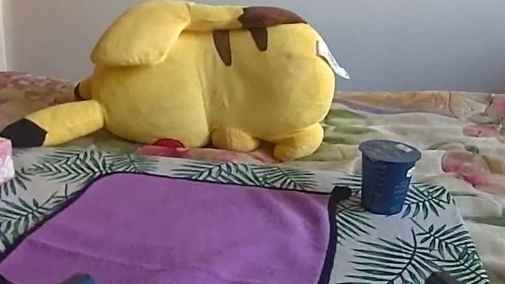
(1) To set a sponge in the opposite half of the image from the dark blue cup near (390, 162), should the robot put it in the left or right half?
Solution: Left
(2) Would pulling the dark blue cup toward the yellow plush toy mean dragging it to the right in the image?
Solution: No
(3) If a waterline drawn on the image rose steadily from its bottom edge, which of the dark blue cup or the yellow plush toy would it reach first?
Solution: The dark blue cup
